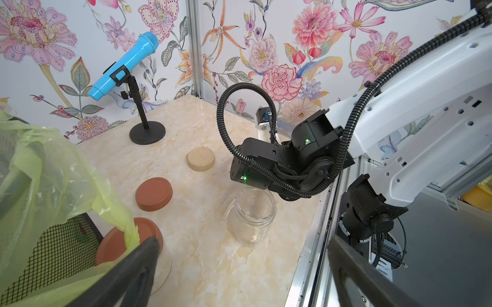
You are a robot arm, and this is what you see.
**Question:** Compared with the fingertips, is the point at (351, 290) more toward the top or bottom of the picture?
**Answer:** Bottom

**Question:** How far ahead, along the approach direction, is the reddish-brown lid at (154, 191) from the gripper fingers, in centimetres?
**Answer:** 27.5 centimetres

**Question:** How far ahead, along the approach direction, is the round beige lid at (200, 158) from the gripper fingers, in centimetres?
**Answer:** 39.5 centimetres

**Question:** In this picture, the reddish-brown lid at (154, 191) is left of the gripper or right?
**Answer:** Left

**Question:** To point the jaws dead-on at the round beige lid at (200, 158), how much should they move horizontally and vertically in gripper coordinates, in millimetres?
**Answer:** 130 millimetres to the left and 171 millimetres down

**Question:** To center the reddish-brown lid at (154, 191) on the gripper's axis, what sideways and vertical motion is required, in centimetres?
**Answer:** 22.0 centimetres to the left and 19.1 centimetres down

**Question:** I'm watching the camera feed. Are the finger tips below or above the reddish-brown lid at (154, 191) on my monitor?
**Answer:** Below

